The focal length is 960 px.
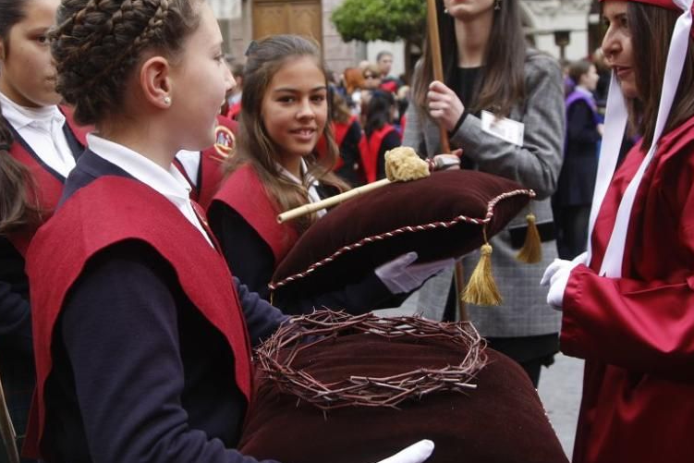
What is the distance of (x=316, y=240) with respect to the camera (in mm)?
2239

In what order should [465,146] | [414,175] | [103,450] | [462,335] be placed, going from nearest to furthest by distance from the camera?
[103,450], [462,335], [414,175], [465,146]

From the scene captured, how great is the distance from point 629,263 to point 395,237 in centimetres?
52

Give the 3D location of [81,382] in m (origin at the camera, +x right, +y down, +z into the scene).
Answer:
(-0.36, 0.21, 1.30)

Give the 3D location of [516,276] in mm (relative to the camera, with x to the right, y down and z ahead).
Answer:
(489, 131, 2819)

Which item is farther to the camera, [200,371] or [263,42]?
[263,42]

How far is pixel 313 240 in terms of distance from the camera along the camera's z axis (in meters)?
2.24

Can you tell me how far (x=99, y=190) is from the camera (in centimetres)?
143

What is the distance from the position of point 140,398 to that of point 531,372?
1.90 m

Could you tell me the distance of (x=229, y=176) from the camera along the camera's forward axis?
8.63 ft

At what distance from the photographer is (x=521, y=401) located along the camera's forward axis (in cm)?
150

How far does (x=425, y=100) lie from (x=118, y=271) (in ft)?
6.20

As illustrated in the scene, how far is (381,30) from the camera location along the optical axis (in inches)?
750

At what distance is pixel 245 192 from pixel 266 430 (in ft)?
3.76

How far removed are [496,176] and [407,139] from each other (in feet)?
2.16

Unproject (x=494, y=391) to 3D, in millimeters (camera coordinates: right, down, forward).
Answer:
(225, 244, 1483)

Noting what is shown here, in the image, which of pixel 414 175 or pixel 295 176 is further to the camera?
pixel 295 176

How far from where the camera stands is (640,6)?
2035 millimetres

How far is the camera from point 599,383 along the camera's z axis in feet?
6.90

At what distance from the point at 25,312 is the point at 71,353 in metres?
0.96

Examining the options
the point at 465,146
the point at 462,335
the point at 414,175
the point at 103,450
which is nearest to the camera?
the point at 103,450

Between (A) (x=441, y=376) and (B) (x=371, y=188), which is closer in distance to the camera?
(A) (x=441, y=376)

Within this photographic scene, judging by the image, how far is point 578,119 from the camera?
8.30 meters
